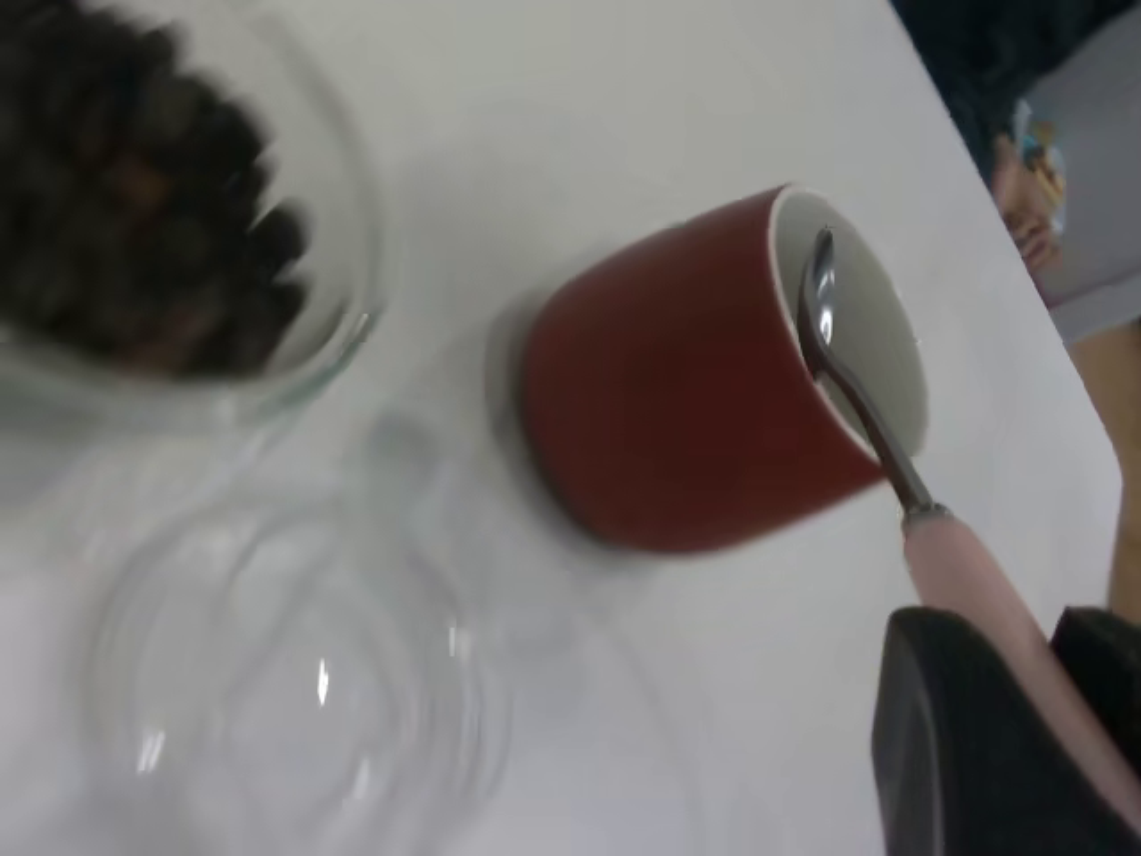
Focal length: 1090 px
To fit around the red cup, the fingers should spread 0.110 m.
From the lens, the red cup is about 0.269 m away.
